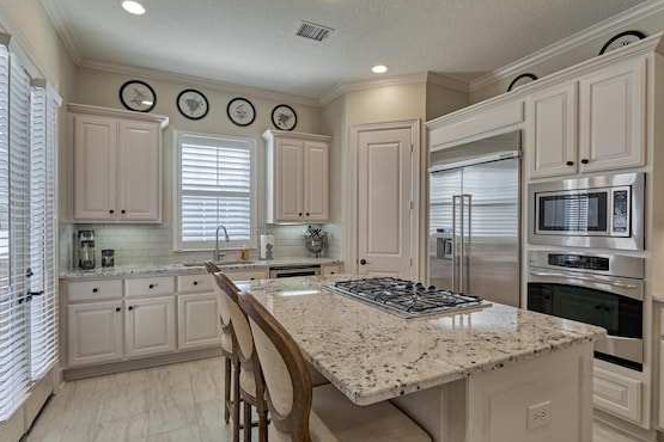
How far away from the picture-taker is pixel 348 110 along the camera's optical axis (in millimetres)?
4288

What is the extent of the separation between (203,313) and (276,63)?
259cm

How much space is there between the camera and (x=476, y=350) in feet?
3.84

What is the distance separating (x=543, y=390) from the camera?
125 centimetres

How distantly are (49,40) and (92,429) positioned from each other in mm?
2814

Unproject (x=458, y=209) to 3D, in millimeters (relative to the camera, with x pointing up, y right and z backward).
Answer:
(106, 1191, -3477)

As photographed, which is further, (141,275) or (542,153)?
(141,275)

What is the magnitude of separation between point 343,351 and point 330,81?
3659 mm

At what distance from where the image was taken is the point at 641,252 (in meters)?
2.22

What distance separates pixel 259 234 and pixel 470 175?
2.52 meters

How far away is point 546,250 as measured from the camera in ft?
9.10

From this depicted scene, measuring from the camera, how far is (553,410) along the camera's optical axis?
1275mm

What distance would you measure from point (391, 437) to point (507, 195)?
2.41 m

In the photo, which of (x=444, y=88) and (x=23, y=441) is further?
(x=444, y=88)

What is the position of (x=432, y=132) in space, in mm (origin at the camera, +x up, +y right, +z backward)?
(933, 1057, -3908)

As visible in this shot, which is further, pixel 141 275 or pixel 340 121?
pixel 340 121

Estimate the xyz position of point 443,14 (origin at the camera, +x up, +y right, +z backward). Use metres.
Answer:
(1.58, 0.86, -2.87)

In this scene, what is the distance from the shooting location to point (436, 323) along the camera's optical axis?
150 centimetres

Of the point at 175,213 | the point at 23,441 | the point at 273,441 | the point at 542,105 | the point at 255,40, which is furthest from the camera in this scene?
the point at 175,213

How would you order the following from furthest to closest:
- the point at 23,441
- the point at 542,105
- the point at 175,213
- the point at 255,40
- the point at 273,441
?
the point at 175,213 → the point at 255,40 → the point at 542,105 → the point at 23,441 → the point at 273,441

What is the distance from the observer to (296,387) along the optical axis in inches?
41.1

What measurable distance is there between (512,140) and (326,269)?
2.26 meters

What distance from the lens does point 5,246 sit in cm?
203
